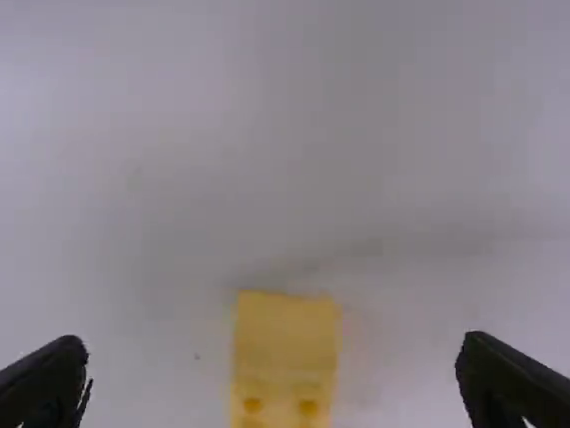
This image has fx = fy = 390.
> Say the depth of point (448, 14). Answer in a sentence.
Seen from the camera, point (448, 14) lies at a depth of 9.6 centimetres.
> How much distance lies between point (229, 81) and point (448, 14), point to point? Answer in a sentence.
Going straight from point (229, 81) to point (448, 14) covers 5.6 centimetres.
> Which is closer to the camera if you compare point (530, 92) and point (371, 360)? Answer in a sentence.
Of the two, point (530, 92) and point (371, 360), the one nearest the camera is point (530, 92).
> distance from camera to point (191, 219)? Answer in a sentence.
Point (191, 219) sits 11.6 centimetres from the camera.
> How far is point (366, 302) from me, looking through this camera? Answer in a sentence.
The z-distance from the camera to point (366, 302) is 12.5 centimetres.
